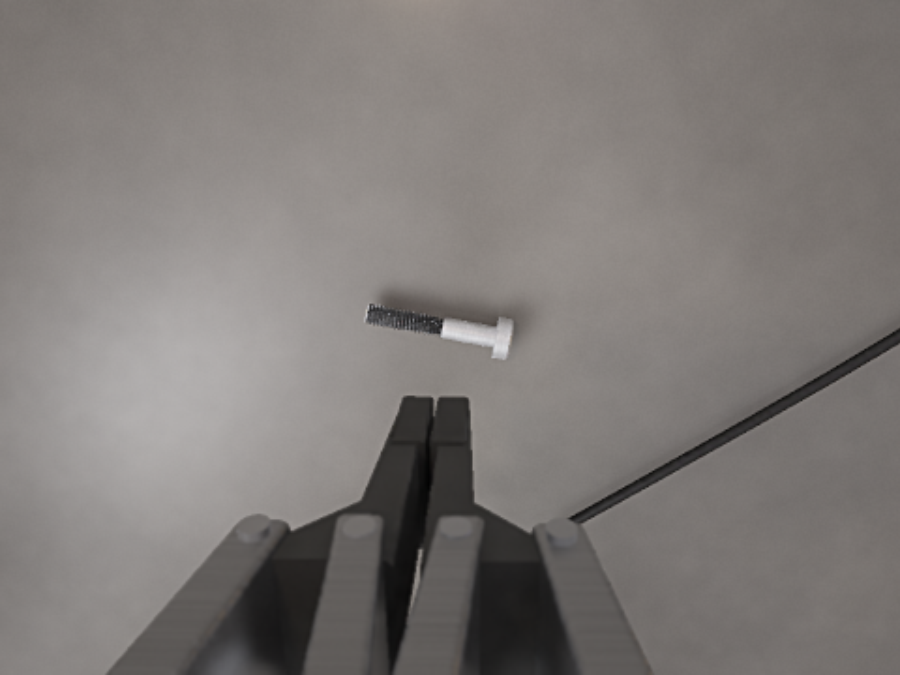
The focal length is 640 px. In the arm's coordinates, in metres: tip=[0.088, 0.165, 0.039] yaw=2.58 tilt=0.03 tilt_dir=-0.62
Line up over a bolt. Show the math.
Bolt: at (447, 327)
Where the gripper would land: (469, 298)
Error right in the image ≈ -0.007 m
Error up in the image ≈ -0.007 m
Image right, in the arm's axes = (cos(yaw), sin(yaw)) = (cos(2.58), sin(2.58)) = (-0.846, 0.533)
Image up, in the arm's axes = (-sin(yaw), cos(yaw)) = (-0.533, -0.846)
Move = error right · image right + error up · image up = -0.007 · (-0.846, 0.533) + (-0.007) · (-0.533, -0.846) = (0.010, 0.002) m
Target = tip + move = (0.088, 0.165) + (0.010, 0.002) = (0.098, 0.167) m
Distance to move = √(0.010² + 0.002²) = 0.010 m
Lined up before the move (within 0.02 m)? 0.010 < 0.02, so yes
